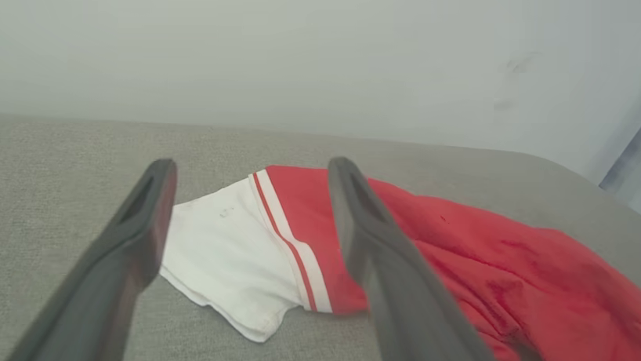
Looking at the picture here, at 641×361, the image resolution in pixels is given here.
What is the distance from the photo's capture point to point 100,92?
0.56 meters

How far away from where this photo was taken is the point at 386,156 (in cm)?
51.5

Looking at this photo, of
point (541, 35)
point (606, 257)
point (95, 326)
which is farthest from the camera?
point (541, 35)

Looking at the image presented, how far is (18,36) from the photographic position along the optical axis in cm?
47.6

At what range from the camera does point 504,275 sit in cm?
27.2

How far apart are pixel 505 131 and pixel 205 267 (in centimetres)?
84.3

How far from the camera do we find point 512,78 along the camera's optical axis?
0.84m

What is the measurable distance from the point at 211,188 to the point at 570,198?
19.47 inches

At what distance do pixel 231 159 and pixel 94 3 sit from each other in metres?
0.34

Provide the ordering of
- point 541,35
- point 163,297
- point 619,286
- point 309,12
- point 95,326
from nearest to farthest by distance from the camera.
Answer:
1. point 95,326
2. point 163,297
3. point 619,286
4. point 309,12
5. point 541,35

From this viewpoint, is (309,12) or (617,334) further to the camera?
(309,12)

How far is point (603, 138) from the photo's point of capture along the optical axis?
106.3 cm

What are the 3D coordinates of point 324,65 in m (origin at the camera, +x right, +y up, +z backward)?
(0.007, 0.204, -0.672)

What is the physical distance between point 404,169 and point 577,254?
0.715 feet

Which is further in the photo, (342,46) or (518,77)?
(518,77)

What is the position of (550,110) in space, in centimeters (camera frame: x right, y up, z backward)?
(52.5, 16.3, -93.2)

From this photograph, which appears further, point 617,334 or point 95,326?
point 617,334

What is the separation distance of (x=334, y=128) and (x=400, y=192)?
45.9 centimetres

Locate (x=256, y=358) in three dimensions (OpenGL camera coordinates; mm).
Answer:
(-38, -104, -231)

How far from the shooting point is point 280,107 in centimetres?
68.9

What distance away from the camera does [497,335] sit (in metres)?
0.27

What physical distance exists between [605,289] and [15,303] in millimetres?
377

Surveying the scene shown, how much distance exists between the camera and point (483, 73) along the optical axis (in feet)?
2.64
